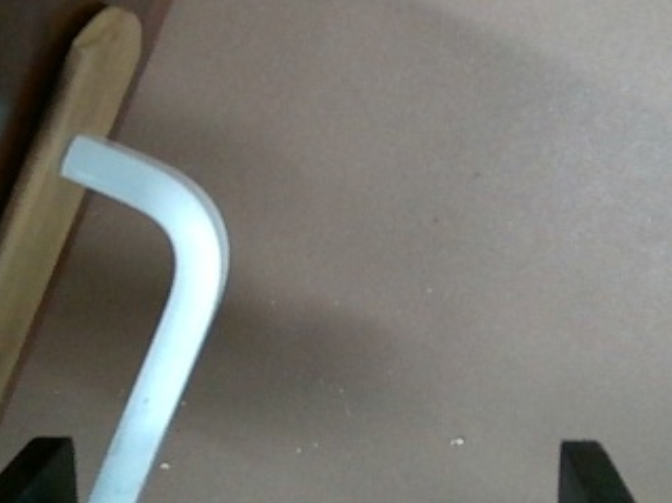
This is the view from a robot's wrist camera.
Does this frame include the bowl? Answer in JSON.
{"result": false}

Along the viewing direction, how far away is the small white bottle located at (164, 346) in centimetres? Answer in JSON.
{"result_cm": null}

Checking: how far is the white handle located at (167, 314) from my camera right now in centimetres? Answer in JSON.
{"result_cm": 12.7}

From the camera, how far is pixel (327, 154) in centimetres? Answer in JSON.
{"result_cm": 27.3}

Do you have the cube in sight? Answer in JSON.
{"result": false}

